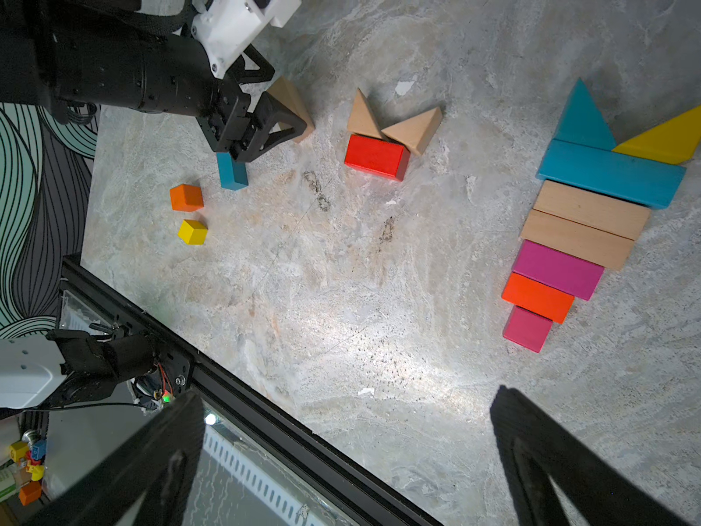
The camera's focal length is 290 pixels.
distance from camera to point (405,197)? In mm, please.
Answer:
around 317mm
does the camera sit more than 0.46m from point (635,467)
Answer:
nope
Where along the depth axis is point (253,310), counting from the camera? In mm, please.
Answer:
around 395mm
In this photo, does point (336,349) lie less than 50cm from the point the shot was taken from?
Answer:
yep
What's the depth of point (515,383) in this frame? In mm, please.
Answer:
around 283mm
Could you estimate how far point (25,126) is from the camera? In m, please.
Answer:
around 0.449m
